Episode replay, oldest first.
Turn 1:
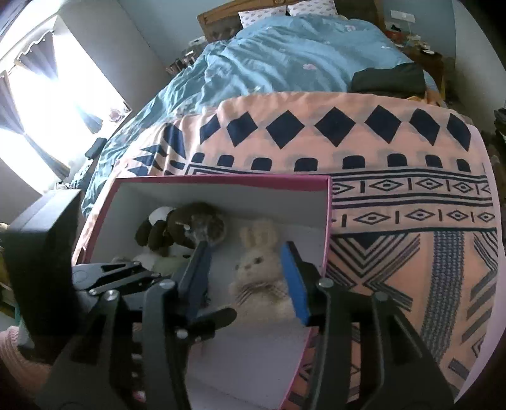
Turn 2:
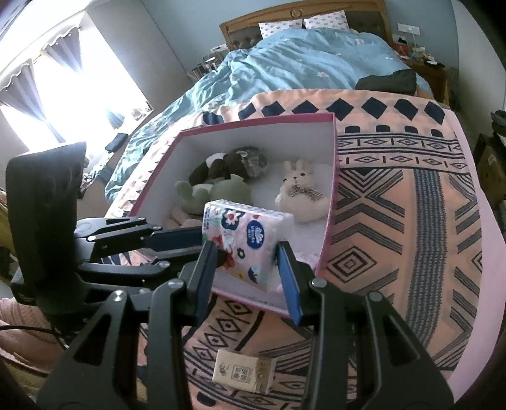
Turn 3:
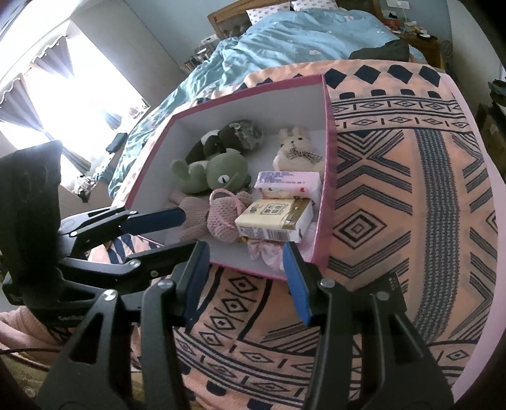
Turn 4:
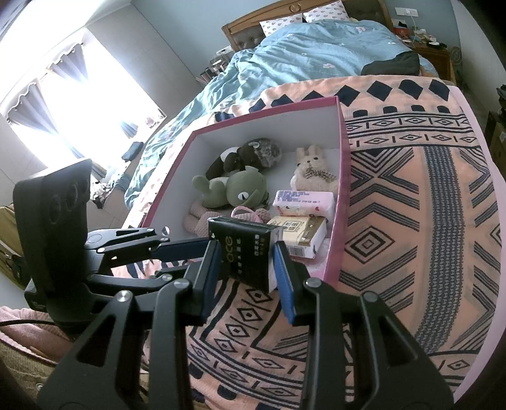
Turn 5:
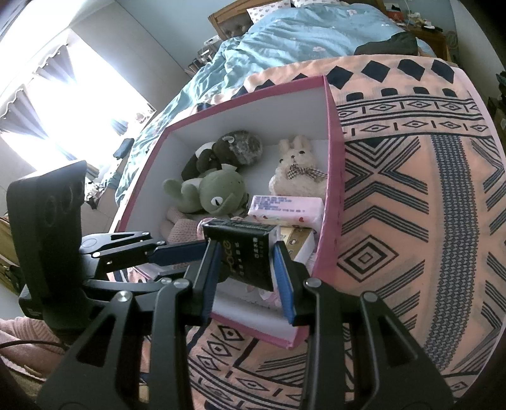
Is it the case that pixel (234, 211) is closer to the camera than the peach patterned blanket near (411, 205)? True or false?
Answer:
false
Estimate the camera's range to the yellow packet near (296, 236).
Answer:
Roughly 17.3 cm.
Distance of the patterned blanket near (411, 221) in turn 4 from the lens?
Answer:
18.1 cm or so.
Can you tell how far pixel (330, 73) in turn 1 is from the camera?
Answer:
Its depth is about 58.4 cm.
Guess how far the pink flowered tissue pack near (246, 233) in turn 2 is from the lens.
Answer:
Roughly 12.8 cm.
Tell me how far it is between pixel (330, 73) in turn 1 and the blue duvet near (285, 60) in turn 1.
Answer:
roughly 23.6 cm
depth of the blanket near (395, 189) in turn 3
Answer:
Around 19.4 cm.
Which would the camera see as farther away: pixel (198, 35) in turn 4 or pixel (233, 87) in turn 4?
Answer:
I'd go with pixel (198, 35) in turn 4.
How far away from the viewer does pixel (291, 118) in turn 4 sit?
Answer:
Maybe 27.5 cm.
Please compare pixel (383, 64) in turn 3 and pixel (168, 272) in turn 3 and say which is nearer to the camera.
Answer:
That's pixel (168, 272) in turn 3.
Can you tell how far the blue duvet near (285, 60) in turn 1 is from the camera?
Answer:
70.2 cm or so.
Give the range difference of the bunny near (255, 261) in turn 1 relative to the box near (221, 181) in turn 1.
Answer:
by 2.7 cm
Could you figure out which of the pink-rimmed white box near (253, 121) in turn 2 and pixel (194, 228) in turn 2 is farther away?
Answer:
The pink-rimmed white box near (253, 121) in turn 2.
